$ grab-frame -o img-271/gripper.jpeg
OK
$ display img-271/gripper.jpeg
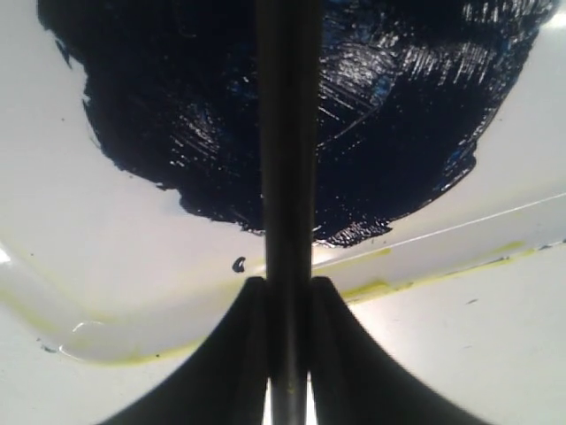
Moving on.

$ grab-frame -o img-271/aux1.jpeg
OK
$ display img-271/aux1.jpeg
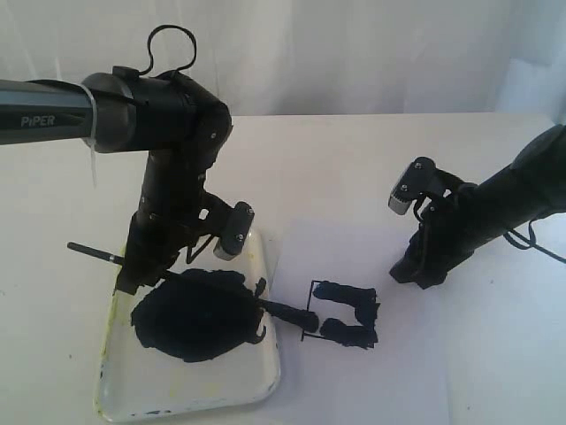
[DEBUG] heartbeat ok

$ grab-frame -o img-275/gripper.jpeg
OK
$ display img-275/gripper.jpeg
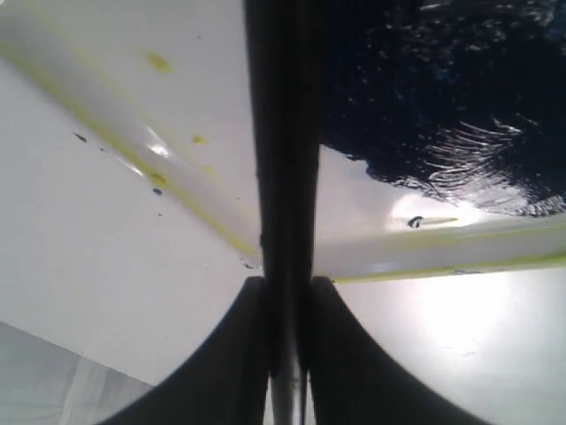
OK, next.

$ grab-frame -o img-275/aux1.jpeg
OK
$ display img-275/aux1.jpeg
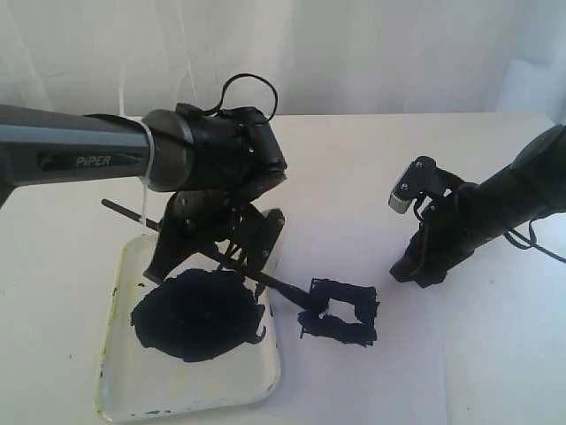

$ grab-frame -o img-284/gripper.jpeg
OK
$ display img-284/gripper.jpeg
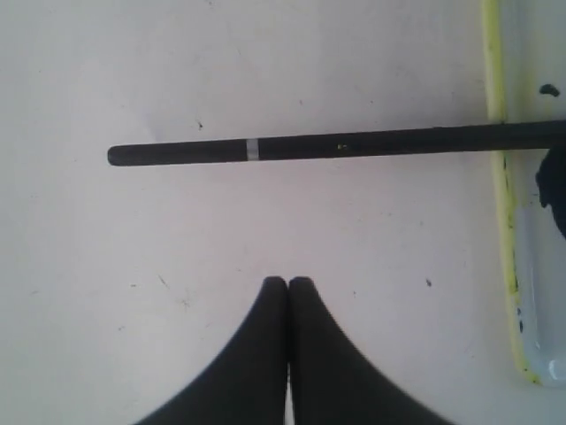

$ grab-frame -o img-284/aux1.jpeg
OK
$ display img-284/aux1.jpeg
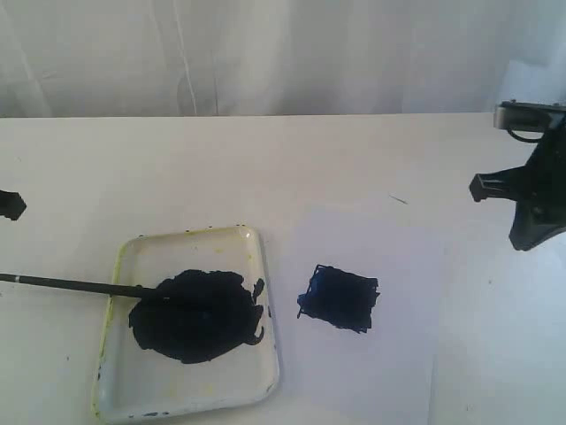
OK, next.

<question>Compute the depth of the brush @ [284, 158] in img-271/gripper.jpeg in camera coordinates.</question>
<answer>0.092 meters</answer>
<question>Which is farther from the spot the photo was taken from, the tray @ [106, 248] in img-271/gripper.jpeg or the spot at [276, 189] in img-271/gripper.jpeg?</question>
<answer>the tray @ [106, 248] in img-271/gripper.jpeg</answer>
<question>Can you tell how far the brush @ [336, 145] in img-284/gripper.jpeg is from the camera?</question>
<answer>0.184 meters</answer>
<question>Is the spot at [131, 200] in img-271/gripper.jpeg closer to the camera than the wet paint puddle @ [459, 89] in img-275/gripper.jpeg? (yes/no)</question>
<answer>no</answer>
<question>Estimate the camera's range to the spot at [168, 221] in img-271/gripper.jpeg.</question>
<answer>0.152 meters</answer>
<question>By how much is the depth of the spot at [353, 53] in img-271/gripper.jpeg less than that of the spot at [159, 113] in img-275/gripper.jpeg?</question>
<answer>0.031 meters</answer>
